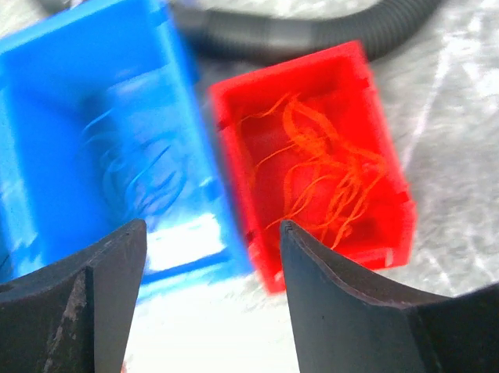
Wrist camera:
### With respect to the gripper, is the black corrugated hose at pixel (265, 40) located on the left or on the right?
right

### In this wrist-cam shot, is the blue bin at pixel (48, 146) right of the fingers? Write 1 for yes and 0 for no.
0

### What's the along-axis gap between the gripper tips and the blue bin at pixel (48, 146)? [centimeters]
13.4 cm

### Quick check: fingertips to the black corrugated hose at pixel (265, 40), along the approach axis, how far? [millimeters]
216 mm

